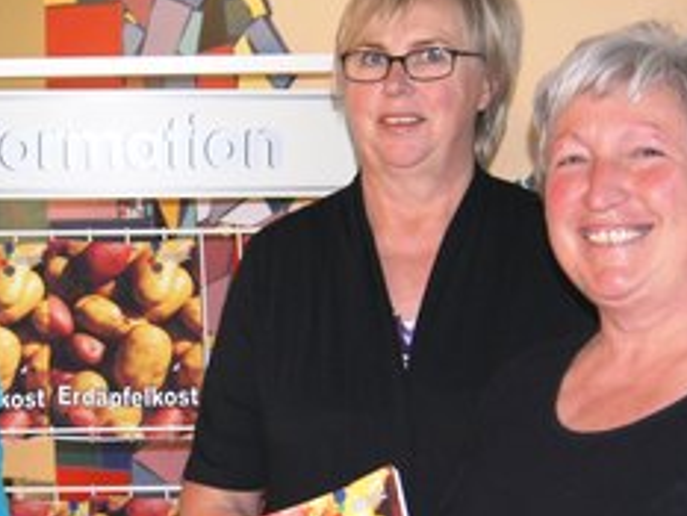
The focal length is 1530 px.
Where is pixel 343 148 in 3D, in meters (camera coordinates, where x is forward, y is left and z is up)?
(2.65, 0.00, 0.19)

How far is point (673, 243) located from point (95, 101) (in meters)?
1.40

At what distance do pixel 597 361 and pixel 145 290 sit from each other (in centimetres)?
123

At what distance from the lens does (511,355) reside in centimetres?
191

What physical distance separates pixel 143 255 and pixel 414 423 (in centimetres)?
90

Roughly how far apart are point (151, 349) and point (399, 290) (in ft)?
2.52

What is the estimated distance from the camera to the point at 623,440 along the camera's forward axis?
1427 millimetres

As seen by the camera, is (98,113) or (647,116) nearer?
(647,116)

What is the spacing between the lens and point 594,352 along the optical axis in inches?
62.7

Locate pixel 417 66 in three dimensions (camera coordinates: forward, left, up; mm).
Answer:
(1983, -91, 242)

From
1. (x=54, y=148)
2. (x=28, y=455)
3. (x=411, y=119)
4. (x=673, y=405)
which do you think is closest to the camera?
(x=673, y=405)

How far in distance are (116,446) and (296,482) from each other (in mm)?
1127

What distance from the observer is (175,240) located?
8.73 ft

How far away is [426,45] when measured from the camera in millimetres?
1980

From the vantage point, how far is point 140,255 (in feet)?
8.69

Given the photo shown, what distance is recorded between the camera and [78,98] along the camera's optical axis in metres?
2.62

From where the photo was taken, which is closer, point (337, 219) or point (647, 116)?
point (647, 116)

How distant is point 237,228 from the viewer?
8.86 feet

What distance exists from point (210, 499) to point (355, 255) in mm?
378

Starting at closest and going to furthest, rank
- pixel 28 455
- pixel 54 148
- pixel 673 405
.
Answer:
pixel 673 405 → pixel 54 148 → pixel 28 455

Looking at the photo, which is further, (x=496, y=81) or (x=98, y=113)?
(x=98, y=113)

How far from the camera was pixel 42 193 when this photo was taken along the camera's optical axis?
2.60m

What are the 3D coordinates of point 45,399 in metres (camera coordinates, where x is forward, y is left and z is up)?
(2.62, 0.52, -0.25)
